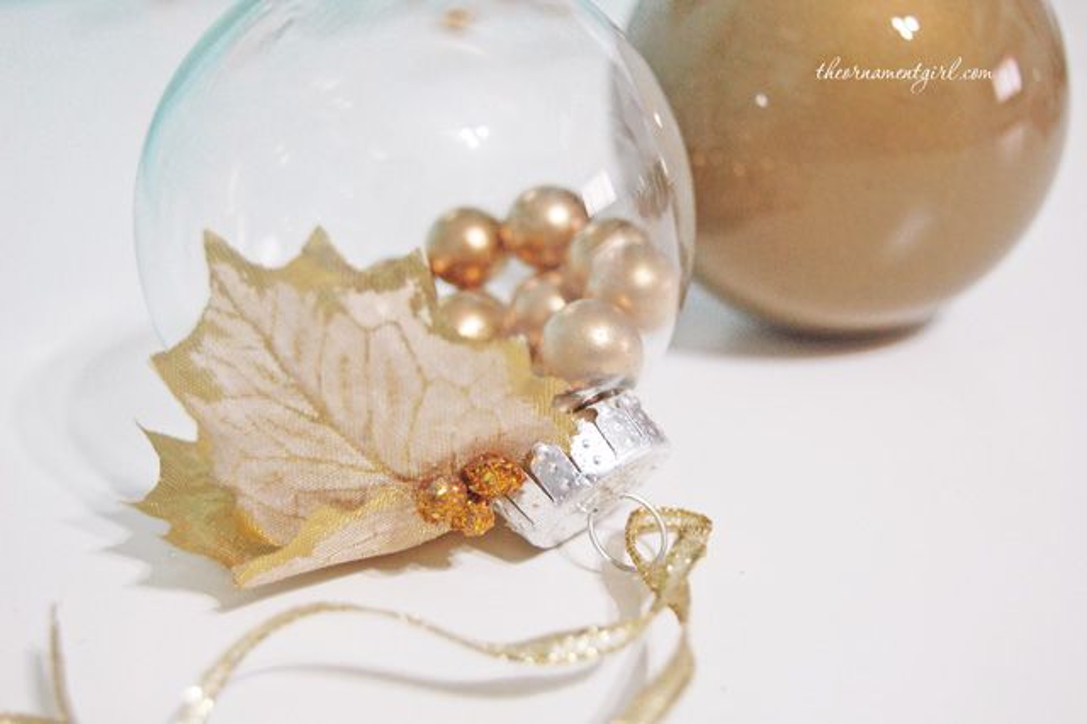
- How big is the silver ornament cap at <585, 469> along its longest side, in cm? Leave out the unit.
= 2.3
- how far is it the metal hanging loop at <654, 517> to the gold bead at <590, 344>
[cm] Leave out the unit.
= 2.4
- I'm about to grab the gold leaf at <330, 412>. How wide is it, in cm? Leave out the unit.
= 4.7
